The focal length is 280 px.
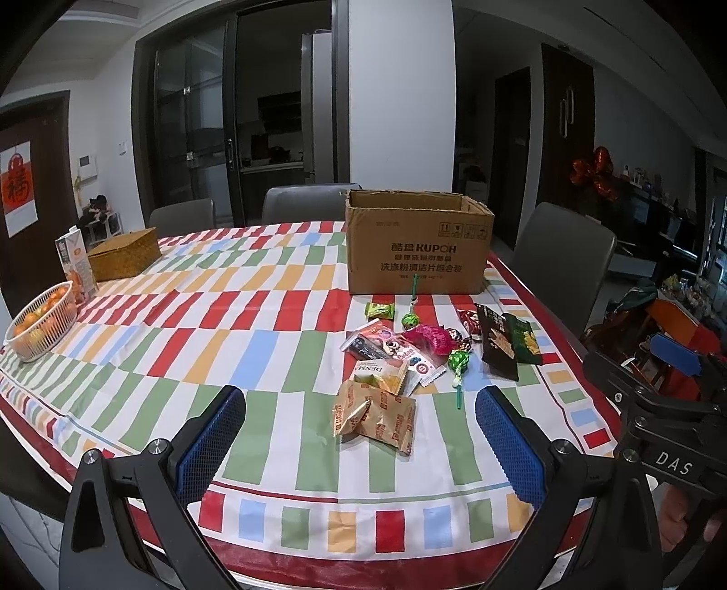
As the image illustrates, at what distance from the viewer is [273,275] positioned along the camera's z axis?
532 millimetres

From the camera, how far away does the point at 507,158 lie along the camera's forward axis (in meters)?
2.627

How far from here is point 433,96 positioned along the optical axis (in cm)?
116.1

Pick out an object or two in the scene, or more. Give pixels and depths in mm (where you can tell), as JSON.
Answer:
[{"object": "dining table", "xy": [181, 354], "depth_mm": 336}, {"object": "fruit basket", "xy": [43, 325]}, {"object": "white cloth", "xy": [255, 344], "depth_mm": 360}]

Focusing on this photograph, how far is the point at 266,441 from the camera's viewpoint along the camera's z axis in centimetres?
23.7

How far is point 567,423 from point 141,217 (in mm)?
2426

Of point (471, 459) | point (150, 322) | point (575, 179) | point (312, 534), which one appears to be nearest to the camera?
point (312, 534)

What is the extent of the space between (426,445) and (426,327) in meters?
0.144

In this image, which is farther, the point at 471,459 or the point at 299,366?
the point at 299,366

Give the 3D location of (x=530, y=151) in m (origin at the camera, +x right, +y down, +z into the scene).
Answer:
(1.670, -1.545, 2.041)

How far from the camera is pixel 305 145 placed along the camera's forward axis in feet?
5.159

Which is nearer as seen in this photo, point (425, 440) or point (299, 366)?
point (425, 440)

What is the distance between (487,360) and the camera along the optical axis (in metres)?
0.296

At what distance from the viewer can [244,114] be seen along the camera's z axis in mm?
2815

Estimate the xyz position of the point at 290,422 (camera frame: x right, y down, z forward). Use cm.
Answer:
(-7.0, 11.4, 25.9)

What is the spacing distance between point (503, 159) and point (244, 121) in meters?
3.377

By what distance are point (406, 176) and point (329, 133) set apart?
0.529m

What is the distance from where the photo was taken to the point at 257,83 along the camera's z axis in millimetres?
2548
